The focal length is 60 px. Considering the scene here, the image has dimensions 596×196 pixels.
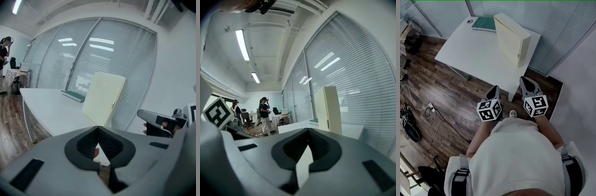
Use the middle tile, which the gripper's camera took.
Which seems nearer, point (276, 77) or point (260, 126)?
point (260, 126)

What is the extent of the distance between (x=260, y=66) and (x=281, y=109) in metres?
2.82

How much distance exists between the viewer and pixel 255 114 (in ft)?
12.38

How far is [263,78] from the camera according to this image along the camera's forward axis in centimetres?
420.2

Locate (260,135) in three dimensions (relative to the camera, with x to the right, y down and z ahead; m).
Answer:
(-1.633, 1.580, 2.071)

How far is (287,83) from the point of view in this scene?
8.840 ft

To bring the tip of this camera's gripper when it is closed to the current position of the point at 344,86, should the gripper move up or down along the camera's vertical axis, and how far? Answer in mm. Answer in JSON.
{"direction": "up", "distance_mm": 178}

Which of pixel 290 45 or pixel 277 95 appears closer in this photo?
pixel 290 45

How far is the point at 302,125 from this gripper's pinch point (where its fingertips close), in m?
0.68

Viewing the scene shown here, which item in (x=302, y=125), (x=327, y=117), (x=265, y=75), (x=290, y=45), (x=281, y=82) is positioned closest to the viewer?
(x=327, y=117)

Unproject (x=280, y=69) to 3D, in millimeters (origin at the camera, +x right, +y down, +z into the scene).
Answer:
(-1181, -1818, 3514)

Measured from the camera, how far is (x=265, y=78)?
425.9 centimetres

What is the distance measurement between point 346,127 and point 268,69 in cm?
440.1

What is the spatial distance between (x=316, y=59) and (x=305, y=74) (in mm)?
402

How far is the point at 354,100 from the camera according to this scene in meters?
0.37

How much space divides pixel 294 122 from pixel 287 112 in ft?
2.44

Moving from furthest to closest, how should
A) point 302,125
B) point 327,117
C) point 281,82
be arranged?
point 281,82 > point 302,125 > point 327,117

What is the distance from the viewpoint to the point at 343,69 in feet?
1.46

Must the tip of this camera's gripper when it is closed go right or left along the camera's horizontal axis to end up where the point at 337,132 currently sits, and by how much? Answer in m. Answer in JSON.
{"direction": "right", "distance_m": 0.141}

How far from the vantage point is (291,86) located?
6.836ft

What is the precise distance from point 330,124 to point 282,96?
458.8cm

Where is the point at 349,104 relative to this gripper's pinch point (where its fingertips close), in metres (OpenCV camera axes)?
(0.473, 0.004, 0.317)

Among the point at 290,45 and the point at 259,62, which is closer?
the point at 290,45

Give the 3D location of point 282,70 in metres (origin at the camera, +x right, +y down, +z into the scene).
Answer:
(-1.076, -1.801, 3.709)

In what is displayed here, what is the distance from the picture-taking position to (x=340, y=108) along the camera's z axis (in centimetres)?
51.4

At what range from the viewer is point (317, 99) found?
0.31 metres

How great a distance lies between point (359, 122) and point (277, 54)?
3.50m
